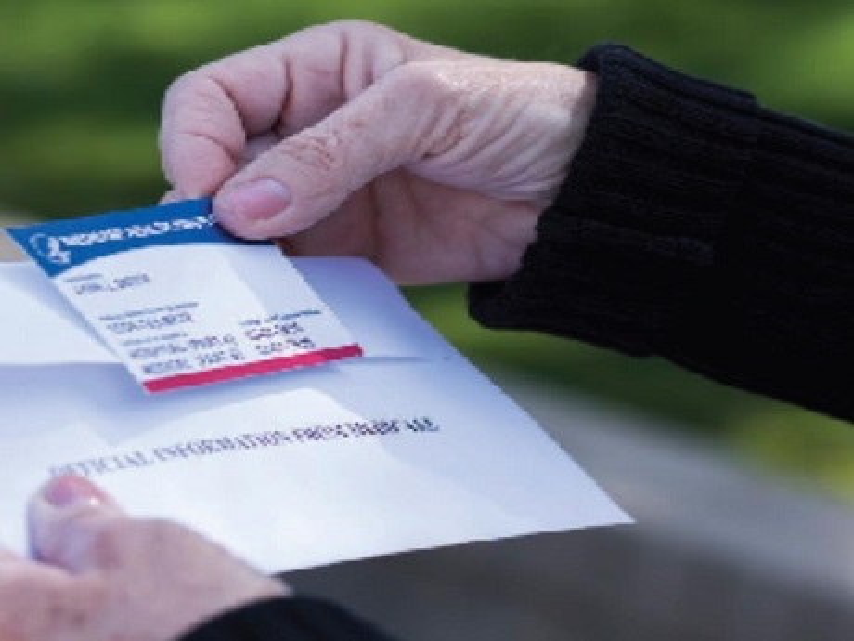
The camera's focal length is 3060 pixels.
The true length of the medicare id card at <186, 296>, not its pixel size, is 9.5 centimeters.
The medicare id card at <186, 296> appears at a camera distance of 78.9 centimeters.
